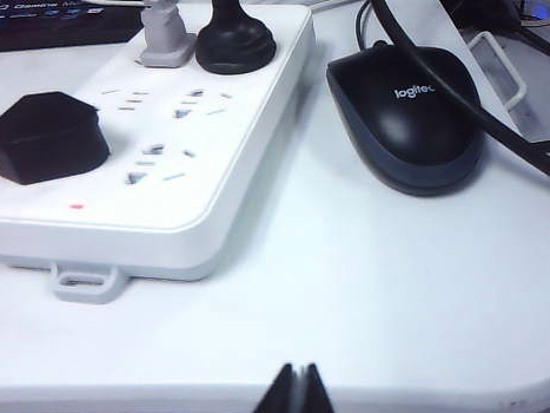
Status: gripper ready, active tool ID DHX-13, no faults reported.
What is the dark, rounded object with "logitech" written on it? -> A computer mouse
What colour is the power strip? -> White
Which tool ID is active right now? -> The active tool ID is DHX-13.
The gripper must shift which way to line up with the black mouse located at (408, 113), left or right? -> right
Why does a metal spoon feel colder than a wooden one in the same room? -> Metal conducts heat away from your hand faster than wood does.
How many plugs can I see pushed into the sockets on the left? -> There are three plugs in the sockets.
